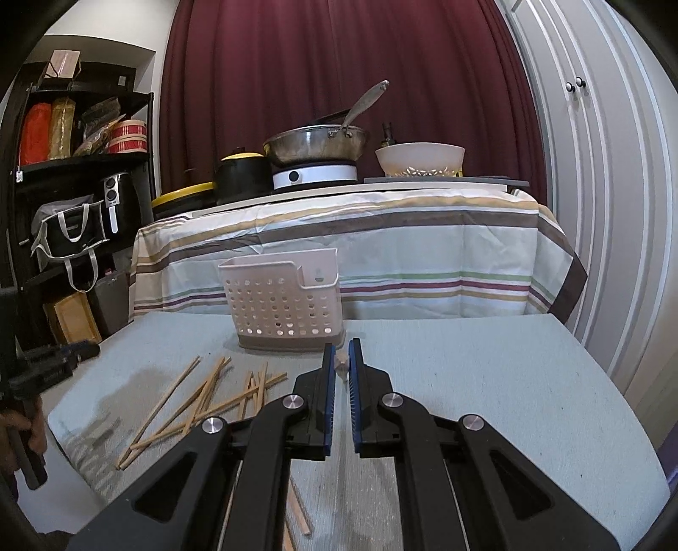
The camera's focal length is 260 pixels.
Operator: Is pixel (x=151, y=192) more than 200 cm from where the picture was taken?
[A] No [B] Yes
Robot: [A] No
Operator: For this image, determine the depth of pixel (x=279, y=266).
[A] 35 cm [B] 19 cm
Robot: [A] 35 cm
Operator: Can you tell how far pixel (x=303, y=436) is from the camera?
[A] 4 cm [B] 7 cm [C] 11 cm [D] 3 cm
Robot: [B] 7 cm
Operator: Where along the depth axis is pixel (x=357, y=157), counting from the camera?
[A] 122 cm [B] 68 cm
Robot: [B] 68 cm
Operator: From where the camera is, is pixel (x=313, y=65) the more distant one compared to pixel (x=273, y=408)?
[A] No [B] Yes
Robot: [B] Yes
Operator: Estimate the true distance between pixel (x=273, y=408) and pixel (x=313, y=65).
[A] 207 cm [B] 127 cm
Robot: [B] 127 cm
